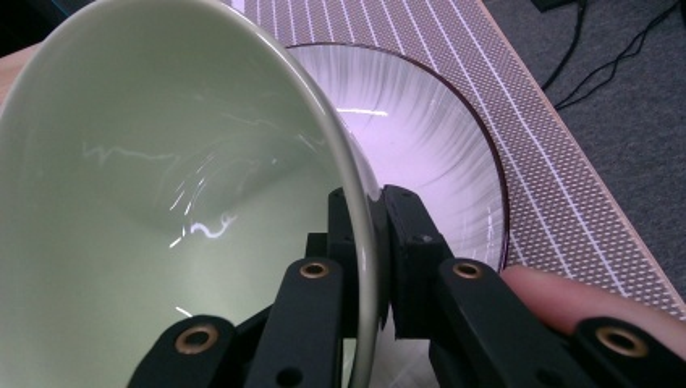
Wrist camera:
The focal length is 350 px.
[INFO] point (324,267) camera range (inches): 2.9
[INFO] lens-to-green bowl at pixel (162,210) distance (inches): 6.8
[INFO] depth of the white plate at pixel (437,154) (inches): 5.8
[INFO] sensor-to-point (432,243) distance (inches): 2.9
